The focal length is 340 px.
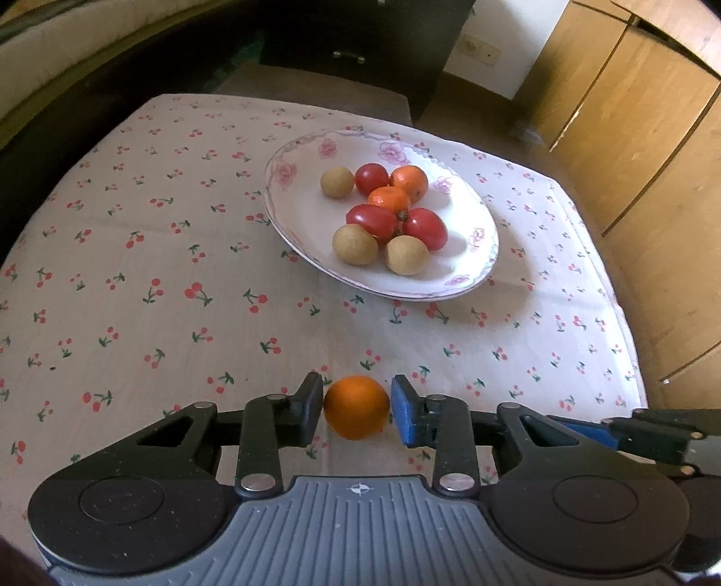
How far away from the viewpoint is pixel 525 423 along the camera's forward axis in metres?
0.086

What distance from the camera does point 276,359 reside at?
0.186 meters

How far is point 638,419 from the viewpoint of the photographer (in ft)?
0.482

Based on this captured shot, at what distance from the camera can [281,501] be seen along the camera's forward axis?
0.180ft

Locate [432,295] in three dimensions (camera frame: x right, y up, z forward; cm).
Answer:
(4.4, 0.5, 19.9)

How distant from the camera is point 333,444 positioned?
0.170 metres

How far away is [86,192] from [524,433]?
32.6cm

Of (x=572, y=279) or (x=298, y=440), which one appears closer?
(x=298, y=440)

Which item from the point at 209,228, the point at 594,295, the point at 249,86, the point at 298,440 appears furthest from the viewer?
the point at 249,86

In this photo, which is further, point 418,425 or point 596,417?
point 596,417

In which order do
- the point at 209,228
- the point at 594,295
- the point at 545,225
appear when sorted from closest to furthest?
1. the point at 209,228
2. the point at 594,295
3. the point at 545,225

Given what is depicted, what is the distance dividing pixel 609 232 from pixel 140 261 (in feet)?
3.194

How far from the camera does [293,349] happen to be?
0.193 metres

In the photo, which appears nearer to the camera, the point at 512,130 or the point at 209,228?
the point at 209,228

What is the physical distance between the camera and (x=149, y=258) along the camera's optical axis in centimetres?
19.2

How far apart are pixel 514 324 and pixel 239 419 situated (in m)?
0.225

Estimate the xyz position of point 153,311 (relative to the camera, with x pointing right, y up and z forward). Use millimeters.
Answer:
(-124, -4, 176)

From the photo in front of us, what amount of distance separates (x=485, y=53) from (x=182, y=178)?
1.382 m

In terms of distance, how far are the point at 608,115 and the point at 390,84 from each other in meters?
0.674

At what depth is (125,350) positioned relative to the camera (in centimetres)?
15.8

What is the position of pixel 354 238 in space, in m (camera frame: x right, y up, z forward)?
(-0.003, 0.042, 0.212)

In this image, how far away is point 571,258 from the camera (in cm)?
32.6

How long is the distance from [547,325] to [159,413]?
0.295 m
